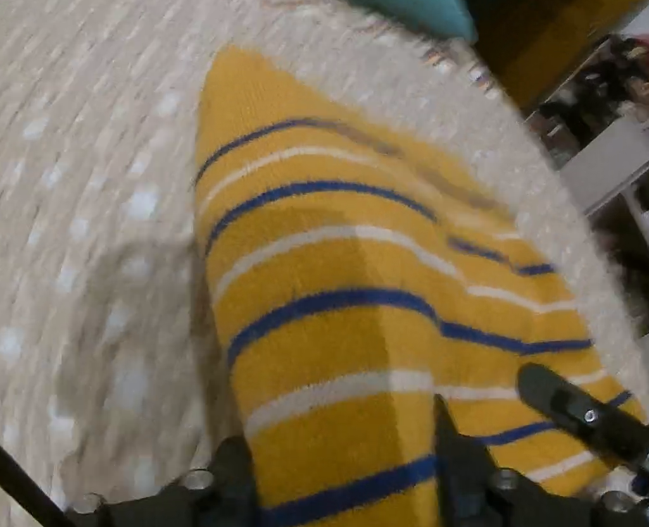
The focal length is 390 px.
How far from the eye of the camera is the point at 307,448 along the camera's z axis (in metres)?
0.083

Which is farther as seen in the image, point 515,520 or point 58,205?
point 58,205

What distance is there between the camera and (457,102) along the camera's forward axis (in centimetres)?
47.9

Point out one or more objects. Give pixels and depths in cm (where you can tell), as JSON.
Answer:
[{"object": "beige dotted bedspread", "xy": [9, 208]}, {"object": "folded yellow garment", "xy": [351, 322], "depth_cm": 9.6}]

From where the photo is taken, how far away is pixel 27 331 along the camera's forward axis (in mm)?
131

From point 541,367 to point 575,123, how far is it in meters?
2.229

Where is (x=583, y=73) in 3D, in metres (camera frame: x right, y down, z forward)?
(1.444, -1.145, 1.682)

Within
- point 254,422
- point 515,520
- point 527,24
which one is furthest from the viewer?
point 527,24

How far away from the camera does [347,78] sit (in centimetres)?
36.7

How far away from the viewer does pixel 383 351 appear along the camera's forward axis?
94 mm

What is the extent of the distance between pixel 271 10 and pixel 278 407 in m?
0.478

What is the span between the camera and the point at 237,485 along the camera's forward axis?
0.255 feet

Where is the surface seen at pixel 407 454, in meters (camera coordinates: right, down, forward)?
(0.019, 0.044, 0.081)

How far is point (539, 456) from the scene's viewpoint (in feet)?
0.447

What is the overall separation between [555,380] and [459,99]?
1.479 ft

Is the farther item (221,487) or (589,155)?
(589,155)

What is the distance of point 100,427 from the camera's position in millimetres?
126

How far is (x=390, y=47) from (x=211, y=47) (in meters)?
0.294
